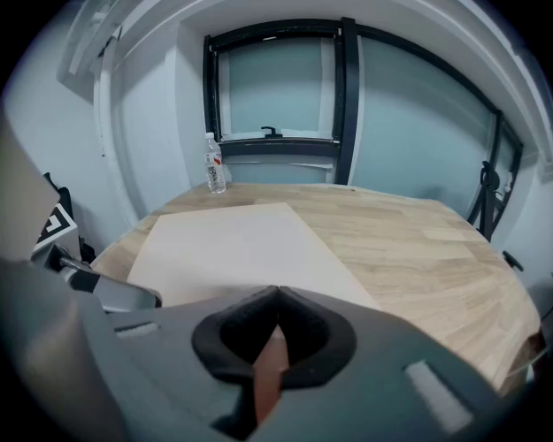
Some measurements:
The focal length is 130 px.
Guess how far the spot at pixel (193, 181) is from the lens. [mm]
766 millimeters.
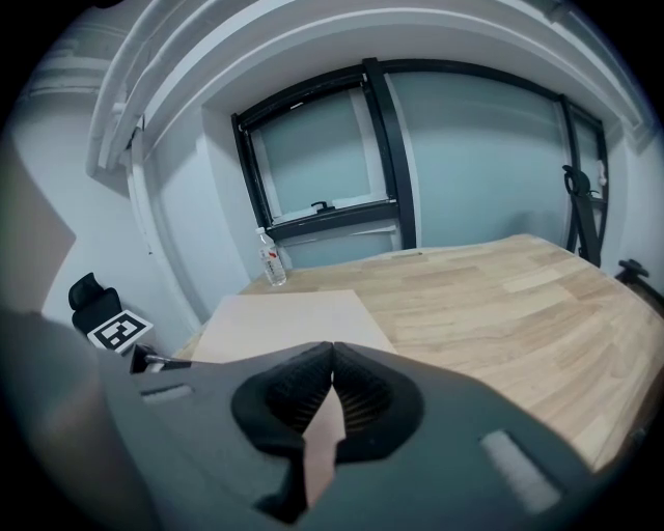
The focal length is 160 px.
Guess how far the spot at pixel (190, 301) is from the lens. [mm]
1278 millimeters.
